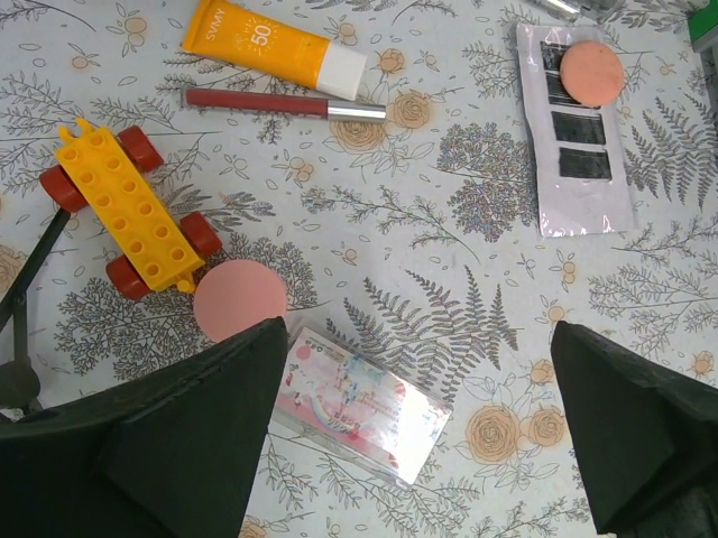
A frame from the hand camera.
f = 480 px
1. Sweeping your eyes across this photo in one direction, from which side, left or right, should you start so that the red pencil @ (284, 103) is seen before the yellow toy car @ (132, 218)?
right
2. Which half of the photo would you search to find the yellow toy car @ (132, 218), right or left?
left
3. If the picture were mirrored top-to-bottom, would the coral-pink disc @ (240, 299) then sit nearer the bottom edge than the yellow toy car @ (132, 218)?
no
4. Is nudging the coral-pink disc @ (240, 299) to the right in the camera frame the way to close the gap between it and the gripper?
yes
